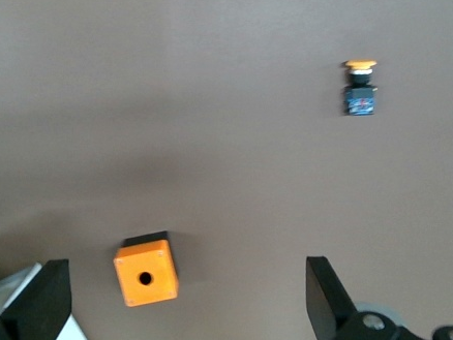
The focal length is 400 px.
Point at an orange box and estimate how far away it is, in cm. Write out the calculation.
Pixel: (144, 263)
Opposite edges: (138, 236), (153, 302)
Apparent size = sqrt((153 - 138)**2 + (302 - 236)**2) = 68 px
Actual size ~ 9.7 cm
Depth = focal length * actual size / apparent size = 400 * 9.7 / 68 = 57.1 cm
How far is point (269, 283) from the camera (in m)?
0.640
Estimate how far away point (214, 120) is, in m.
0.593
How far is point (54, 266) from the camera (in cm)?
14.5
